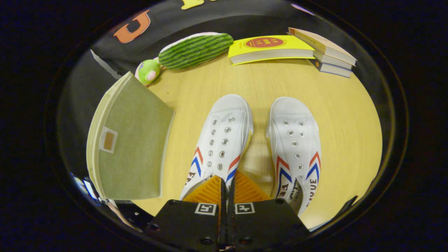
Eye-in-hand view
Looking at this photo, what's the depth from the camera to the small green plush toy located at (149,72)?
33.2 centimeters.
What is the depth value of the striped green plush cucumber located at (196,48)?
27.0 centimeters.
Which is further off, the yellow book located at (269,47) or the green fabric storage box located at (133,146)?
The yellow book.
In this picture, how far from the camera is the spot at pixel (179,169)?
20.8 centimeters.
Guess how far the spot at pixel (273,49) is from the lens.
23.1 centimeters.
